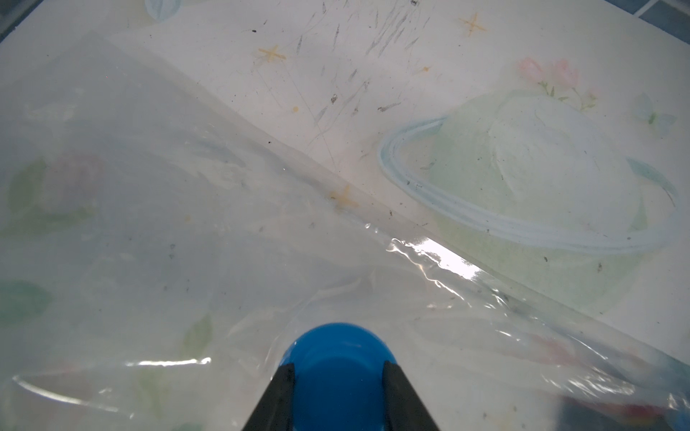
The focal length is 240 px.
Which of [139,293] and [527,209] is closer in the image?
[139,293]

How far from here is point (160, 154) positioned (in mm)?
178

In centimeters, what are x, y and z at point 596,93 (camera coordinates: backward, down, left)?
(-23.7, -12.4, -25.3)

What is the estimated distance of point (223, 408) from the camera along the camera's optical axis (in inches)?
5.84

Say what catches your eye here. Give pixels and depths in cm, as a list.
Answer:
- blue valve cap (338, 352): 8.3 cm

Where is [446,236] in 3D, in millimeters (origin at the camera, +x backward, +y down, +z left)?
(-188, 6, -84)

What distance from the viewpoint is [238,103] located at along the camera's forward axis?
0.19m

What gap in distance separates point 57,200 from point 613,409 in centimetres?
41.2

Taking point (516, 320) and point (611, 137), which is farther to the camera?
point (611, 137)

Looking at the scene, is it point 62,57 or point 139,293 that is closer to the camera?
point 139,293

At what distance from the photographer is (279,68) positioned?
0.20 metres

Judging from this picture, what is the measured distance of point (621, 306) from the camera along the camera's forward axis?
19.1 centimetres

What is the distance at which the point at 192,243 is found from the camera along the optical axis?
0.17 m

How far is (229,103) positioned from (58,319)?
175 millimetres

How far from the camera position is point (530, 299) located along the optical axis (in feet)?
0.60

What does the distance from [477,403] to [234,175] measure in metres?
0.23

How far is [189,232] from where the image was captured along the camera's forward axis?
0.17 metres

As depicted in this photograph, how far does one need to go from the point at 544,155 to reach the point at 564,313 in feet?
0.41
